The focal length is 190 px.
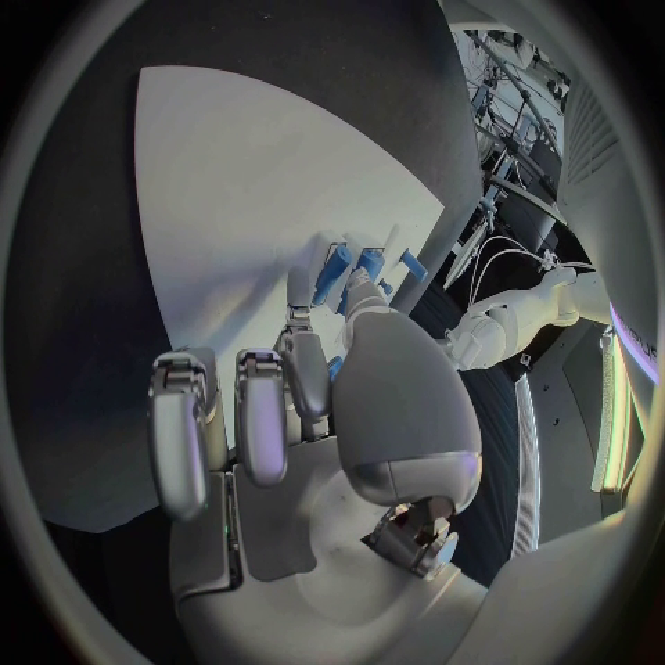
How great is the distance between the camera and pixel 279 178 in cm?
8.7

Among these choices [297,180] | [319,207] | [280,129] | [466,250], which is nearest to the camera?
[280,129]

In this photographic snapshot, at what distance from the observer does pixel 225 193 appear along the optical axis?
0.242 feet

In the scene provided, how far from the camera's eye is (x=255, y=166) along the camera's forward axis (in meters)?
0.076

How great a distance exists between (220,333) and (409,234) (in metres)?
0.252

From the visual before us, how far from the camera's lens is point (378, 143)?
0.110 metres

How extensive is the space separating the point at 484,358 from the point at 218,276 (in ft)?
1.502

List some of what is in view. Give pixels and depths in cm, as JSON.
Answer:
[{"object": "board", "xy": [236, 196], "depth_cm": 7.9}]

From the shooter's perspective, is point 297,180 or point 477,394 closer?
point 297,180

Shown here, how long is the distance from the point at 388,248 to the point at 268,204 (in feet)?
0.559

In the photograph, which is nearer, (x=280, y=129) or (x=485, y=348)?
(x=280, y=129)

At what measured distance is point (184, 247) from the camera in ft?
0.245

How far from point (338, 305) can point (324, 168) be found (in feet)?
0.347

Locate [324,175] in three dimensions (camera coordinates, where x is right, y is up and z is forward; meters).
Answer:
(-0.001, 0.080, 0.104)

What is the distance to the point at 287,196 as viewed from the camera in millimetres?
98

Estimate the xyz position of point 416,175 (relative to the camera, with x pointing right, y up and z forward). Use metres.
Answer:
(0.097, 0.137, 0.163)

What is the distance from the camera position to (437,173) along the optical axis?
0.620ft

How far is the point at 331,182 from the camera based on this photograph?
11.0cm
